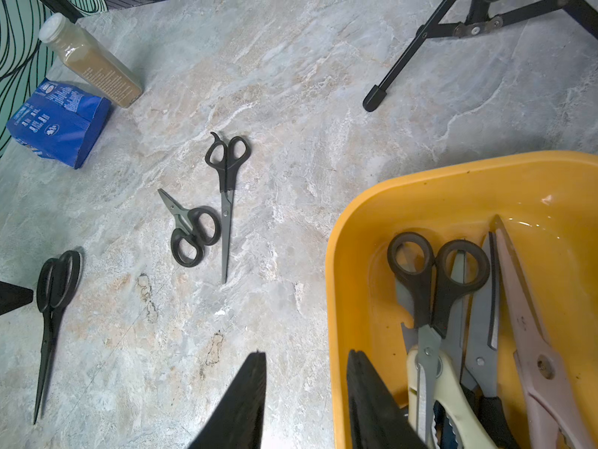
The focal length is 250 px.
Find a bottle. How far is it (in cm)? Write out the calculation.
Pixel: (76, 47)
Opposite edges: (78, 74), (102, 47)
Size in pixels = sqrt((102 - 78)**2 + (74 - 47)**2) = 36 px
Physical size ~ 4.6 cm
Distance from the camera = focal length * physical size / size in pixels = 250 * 4.6 / 36 = 31.9 cm
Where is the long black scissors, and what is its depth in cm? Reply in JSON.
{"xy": [59, 276], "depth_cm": 31.2}
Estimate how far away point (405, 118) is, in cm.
23.2
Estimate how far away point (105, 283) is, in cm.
29.6
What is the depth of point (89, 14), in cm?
53.8
